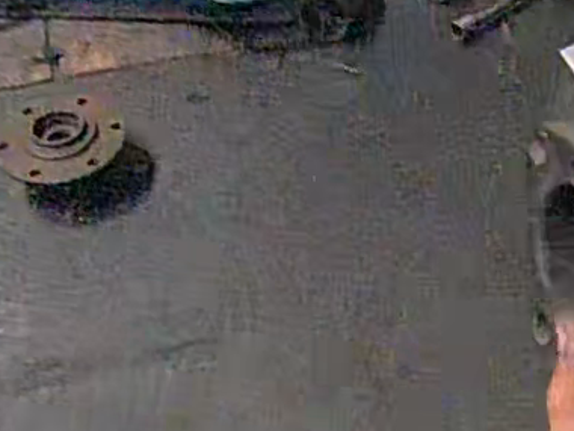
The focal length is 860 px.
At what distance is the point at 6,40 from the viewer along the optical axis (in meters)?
1.499

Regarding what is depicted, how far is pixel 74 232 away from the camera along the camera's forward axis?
109.9 cm

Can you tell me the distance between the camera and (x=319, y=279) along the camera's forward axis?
1158 mm

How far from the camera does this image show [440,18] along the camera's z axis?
56.12 inches

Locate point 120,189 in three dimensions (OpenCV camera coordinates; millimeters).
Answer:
(-216, -32, 1148)

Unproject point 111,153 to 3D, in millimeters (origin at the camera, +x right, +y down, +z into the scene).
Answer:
(-229, -79, 1161)

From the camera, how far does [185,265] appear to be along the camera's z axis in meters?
1.151

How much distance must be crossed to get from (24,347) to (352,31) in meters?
0.740

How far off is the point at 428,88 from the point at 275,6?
27.7 centimetres

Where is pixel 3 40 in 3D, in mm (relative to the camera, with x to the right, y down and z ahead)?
(-470, -290, 1505)

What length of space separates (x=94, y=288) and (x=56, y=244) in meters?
0.071

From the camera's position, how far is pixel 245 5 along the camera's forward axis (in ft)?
4.636

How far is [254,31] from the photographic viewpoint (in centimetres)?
141.1

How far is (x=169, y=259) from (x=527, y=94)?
2.127ft

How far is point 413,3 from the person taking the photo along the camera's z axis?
145.0 cm

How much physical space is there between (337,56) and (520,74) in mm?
297

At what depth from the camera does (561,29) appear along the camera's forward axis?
4.516 ft

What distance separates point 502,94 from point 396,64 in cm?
18.0
